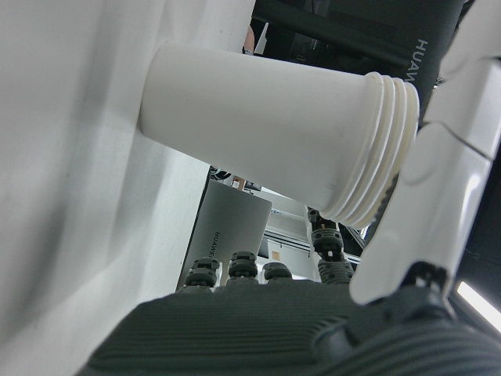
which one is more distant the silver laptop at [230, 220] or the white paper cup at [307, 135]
silver laptop

